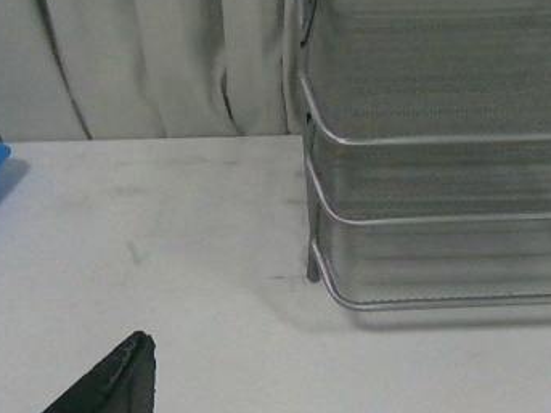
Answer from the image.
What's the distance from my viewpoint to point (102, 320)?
Close to 514 millimetres.
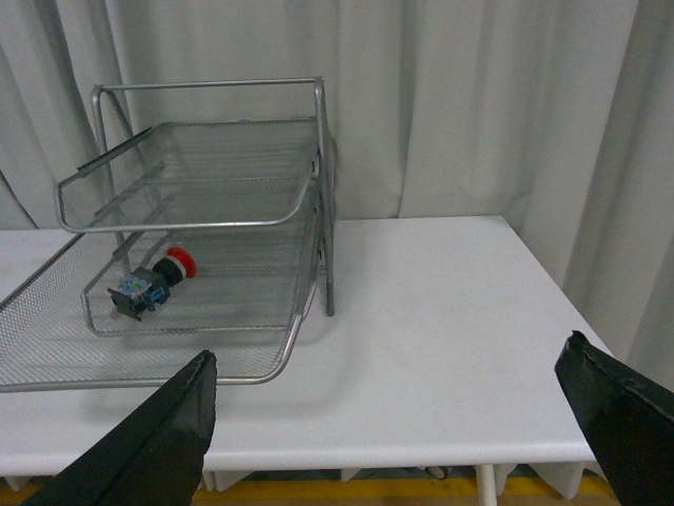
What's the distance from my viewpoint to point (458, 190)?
Close to 733 millimetres.
